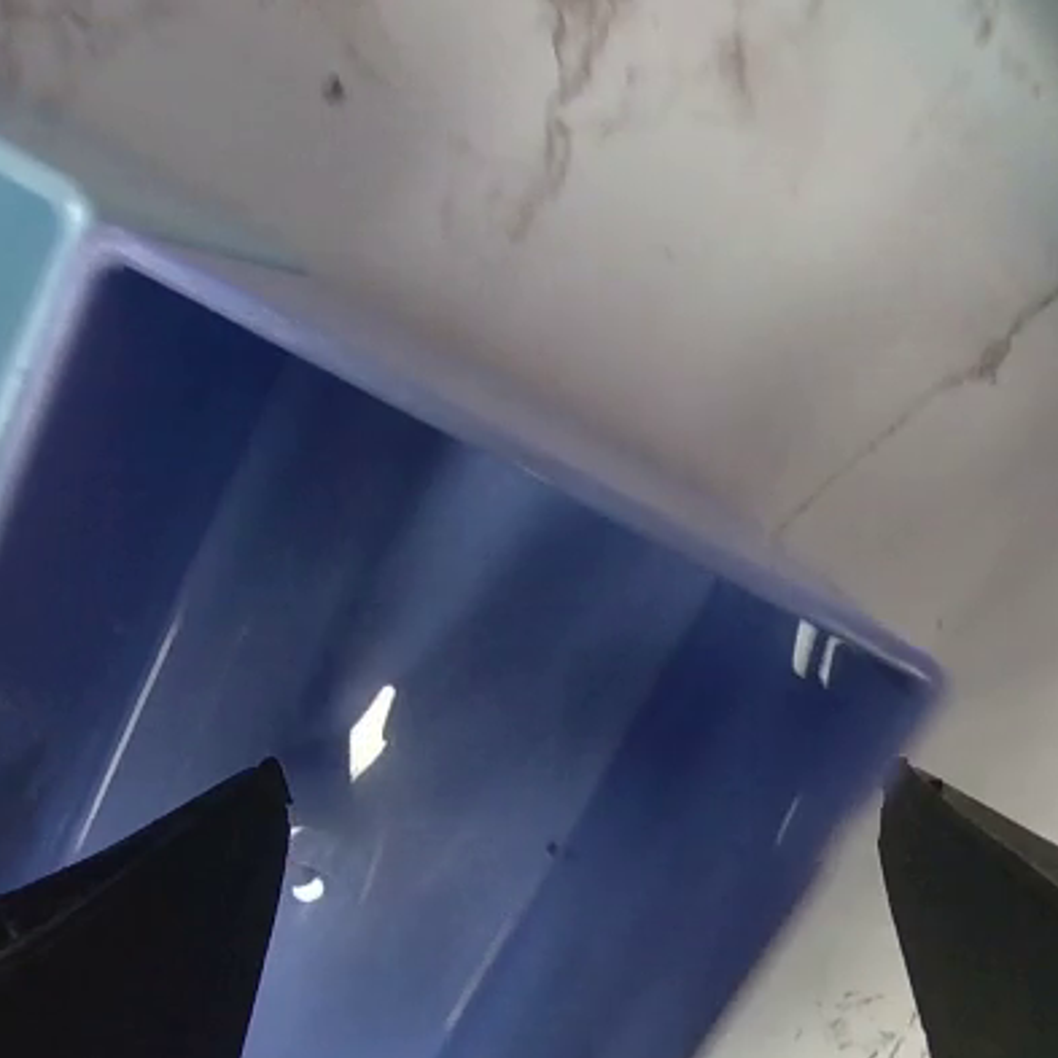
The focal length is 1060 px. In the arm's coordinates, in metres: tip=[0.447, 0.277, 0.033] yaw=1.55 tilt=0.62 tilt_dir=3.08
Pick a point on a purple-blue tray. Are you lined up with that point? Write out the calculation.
Purple-blue tray: pixel (410, 808)
Going straight down, the gripper lands at: (577, 760)
Gap right in the image: about -0.026 m
Gap up in the image: about -0.009 m
Image right, in the arm's axes = (cos(yaw), sin(yaw)) = (cos(1.55), sin(1.55)) = (0.021, 1.000)
Image up, in the arm's axes = (-sin(yaw), cos(yaw)) = (-1.000, 0.021)
Move = gap right * image right + gap up * image up = -0.026 * (0.021, 1.000) + (-0.009) * (-1.000, 0.021) = (0.008, -0.026) m
Goal = tip + move = (0.447, 0.277) + (0.008, -0.026) = (0.455, 0.251) m
Distance to move = sqrt(0.008^2 + (-0.026)^2) = 0.027 m
Lined up (within 0.02 m)? 0.027 >= 0.02, so no
